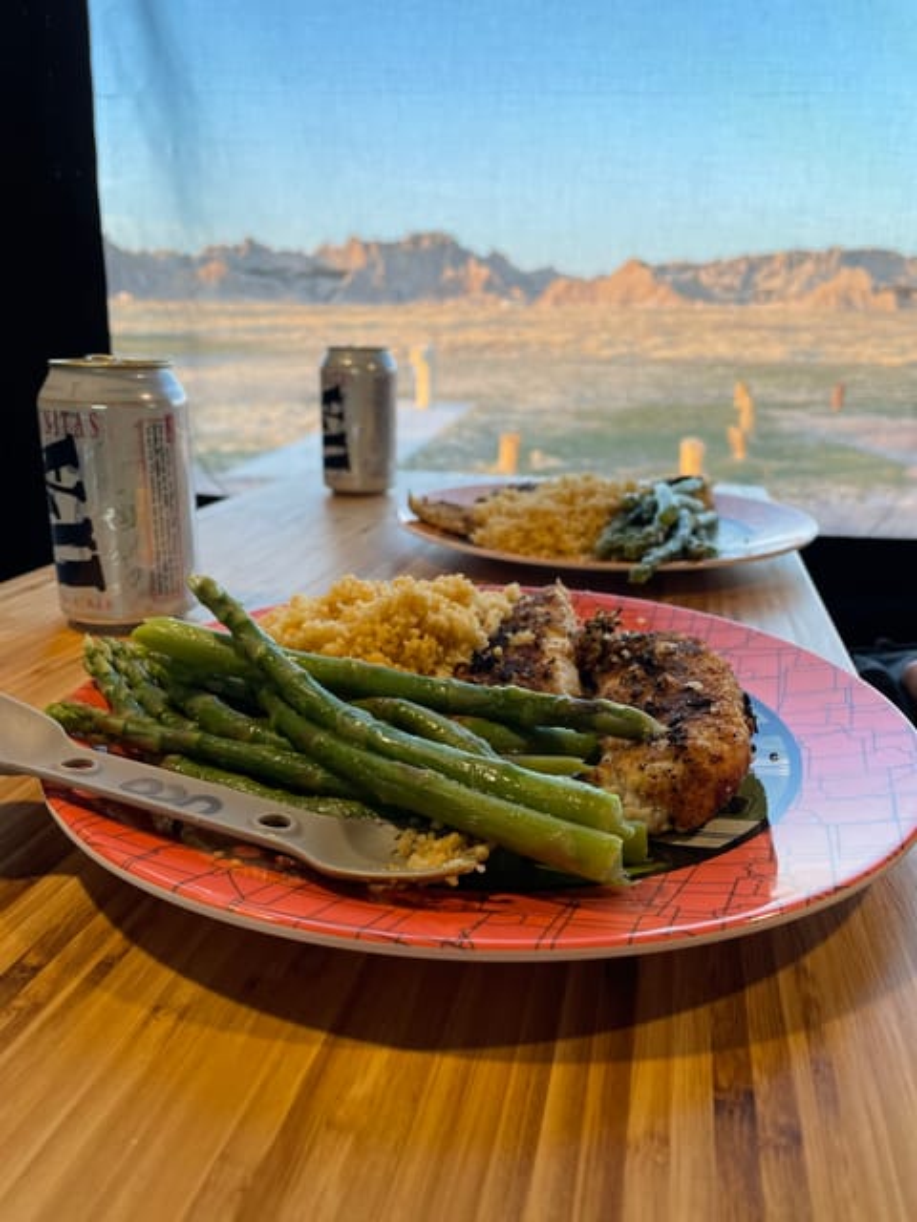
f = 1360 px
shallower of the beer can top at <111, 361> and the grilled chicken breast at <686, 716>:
grilled chicken breast
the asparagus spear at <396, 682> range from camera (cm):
43.4
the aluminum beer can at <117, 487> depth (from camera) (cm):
55.9
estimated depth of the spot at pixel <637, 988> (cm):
36.3
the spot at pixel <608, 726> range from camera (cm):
41.6
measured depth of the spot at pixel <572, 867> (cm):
36.0
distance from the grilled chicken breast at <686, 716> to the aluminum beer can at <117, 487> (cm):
26.3
